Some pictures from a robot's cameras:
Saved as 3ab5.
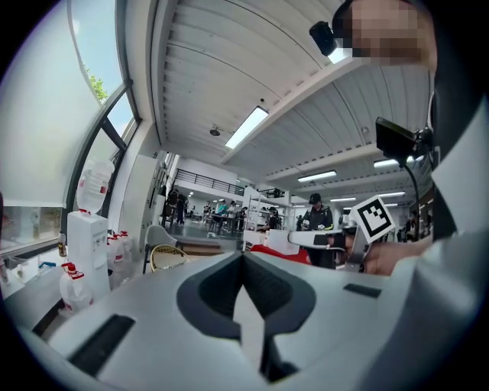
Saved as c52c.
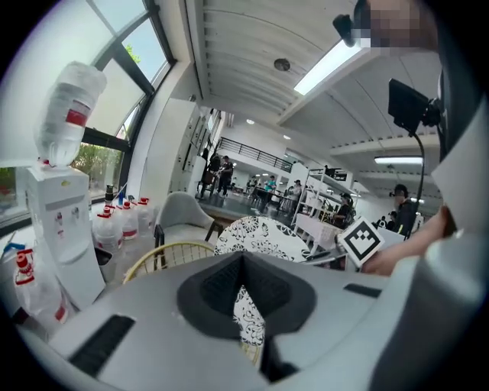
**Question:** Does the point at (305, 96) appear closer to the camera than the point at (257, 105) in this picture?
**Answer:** yes

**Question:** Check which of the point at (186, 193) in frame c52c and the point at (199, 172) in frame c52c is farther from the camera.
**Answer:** point at (199, 172) in frame c52c

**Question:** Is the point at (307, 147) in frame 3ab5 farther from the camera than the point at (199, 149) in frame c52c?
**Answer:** yes

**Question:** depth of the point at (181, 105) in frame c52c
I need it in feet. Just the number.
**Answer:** 3.7

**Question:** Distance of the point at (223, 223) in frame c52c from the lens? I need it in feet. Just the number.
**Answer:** 7.7

